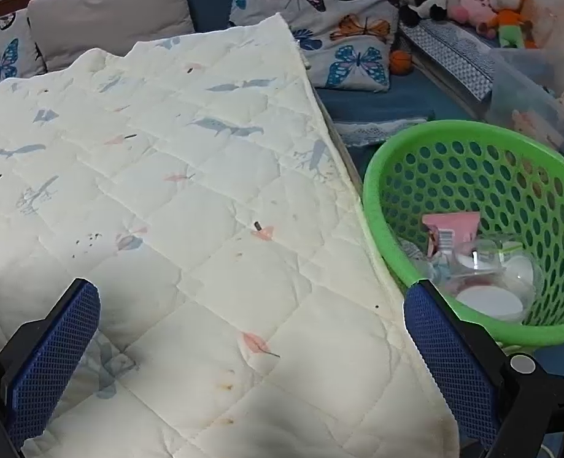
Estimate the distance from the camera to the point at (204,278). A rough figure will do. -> Its depth is about 10 inches.
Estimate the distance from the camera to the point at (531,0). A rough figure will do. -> Its depth is about 31 inches.
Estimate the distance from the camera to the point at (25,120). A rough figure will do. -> Its depth is about 18 inches.
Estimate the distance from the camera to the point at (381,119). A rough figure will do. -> Its depth is about 38 inches.
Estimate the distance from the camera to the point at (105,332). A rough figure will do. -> Its depth is about 9 inches.
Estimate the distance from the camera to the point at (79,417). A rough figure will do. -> Its depth is about 7 inches.
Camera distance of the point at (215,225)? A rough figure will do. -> Somewhere near 12 inches.
